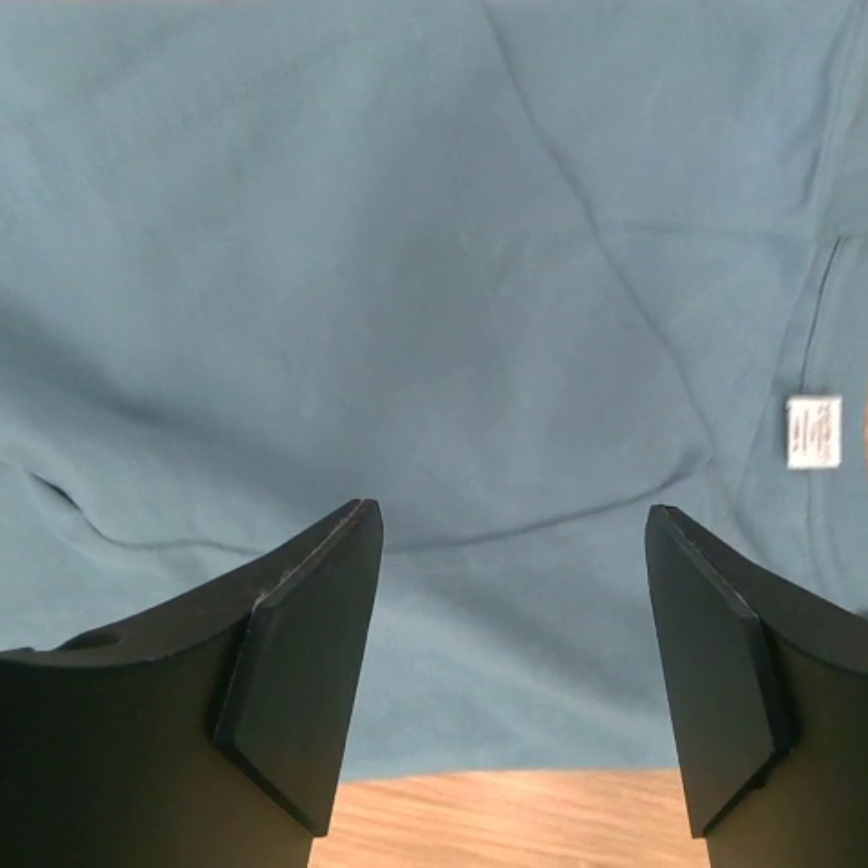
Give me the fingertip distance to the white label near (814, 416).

162 millimetres

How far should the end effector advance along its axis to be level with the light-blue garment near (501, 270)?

116 millimetres

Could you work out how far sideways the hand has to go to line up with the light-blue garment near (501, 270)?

5 millimetres left

